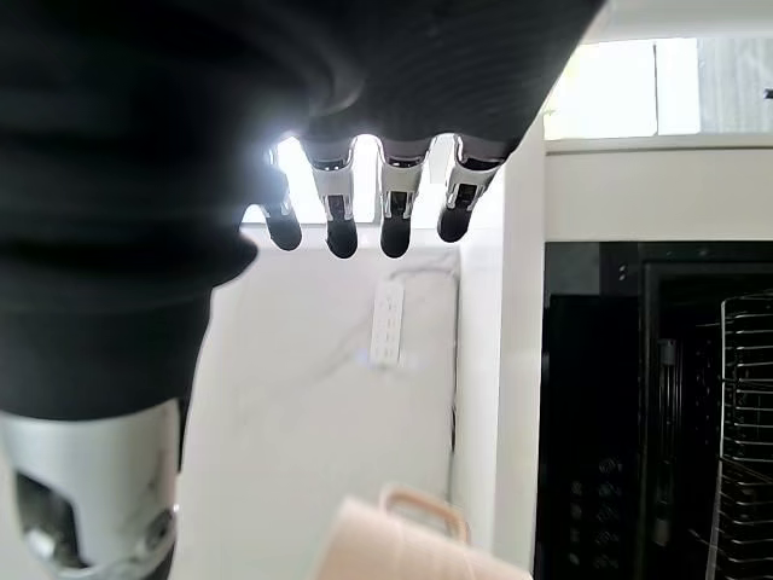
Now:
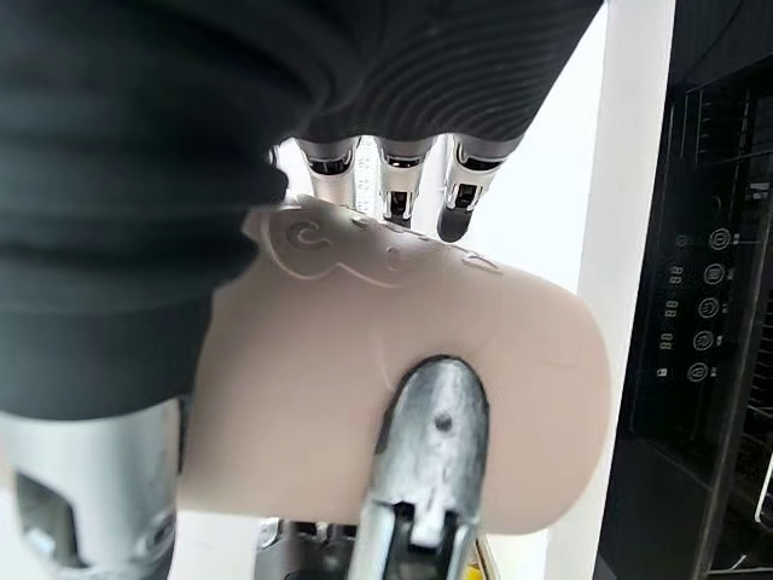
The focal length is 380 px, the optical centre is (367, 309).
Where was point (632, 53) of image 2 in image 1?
[515, 351]
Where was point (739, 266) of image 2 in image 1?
[626, 484]
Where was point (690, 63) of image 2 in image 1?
[567, 346]
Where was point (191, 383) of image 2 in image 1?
on the gripper
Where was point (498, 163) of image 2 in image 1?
on the gripper
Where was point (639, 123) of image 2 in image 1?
[524, 392]
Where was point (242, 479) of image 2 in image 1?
out of view
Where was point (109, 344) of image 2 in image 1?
on the gripper
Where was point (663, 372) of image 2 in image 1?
[576, 562]
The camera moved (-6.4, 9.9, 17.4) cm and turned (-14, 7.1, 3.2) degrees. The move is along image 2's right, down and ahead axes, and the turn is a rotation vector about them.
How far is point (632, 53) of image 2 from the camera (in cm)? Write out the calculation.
Same point in image 1: (515, 351)
Lens distortion: small
With the camera's turn undone = (515, 351) rotated by (14, -7.1, -3.2) degrees = (463, 251)
Parallax in y = 251 − 53 = 198 px
Pixels from centre = 251 − 309 = -58 px
Depth = (focal length × move down − pixels from centre × move ahead) / parallax = (380 × 9.9 − (-58) × 17.4) / 198 = (3762 − (-1009.2)) / 198 = 4771.2 / 198 = 24.1 cm
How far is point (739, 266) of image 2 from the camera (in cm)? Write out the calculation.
Same point in image 1: (626, 484)
Lens distortion: small
With the camera's turn undone = (626, 484) rotated by (14, -7.1, -3.2) degrees = (553, 362)
Parallax in x = 553 − 739 = -186 px
Pixels from centre = 553 − 367 = 186 px
Depth = (focal length × move right − pixels from centre × move ahead) / parallax = (380 × (-6.4) − 186 × 17.4) / (-186) = (-2432 − 3236.4) / (-186) = -5668.4 / (-186) = 30.5 cm
